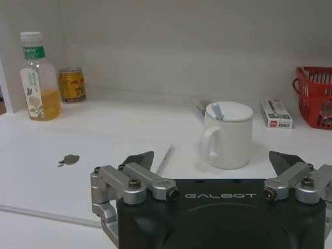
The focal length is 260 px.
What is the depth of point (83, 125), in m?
0.599
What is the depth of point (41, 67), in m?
0.586
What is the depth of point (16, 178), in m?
0.399
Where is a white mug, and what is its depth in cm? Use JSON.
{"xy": [226, 134], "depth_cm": 43.3}
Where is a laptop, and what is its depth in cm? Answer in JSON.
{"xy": [66, 159], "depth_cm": 44.8}
